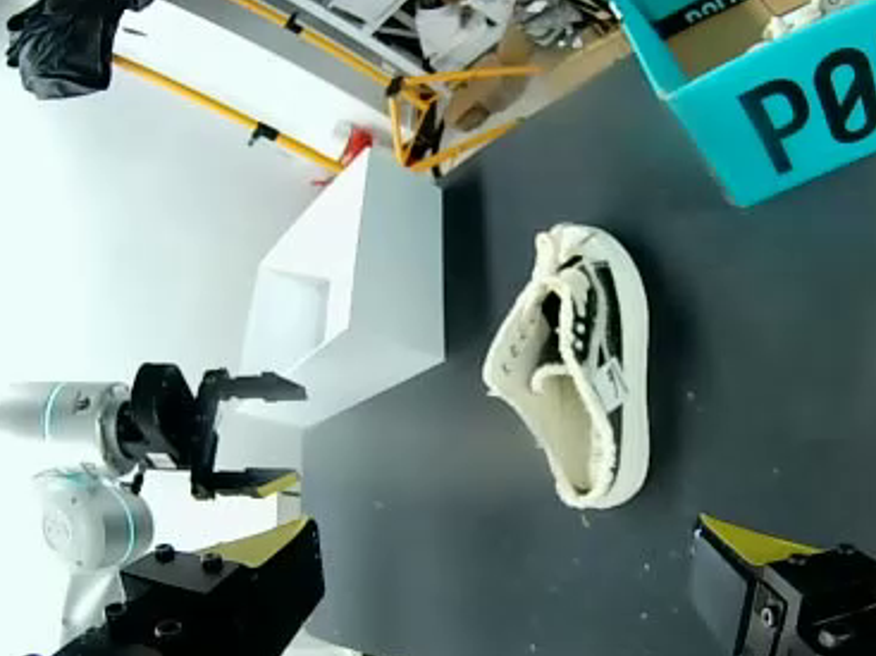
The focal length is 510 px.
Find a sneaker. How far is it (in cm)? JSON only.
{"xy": [578, 359], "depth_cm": 37.9}
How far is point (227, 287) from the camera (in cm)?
168.8
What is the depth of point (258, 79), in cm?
181.5
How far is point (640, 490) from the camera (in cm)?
39.9
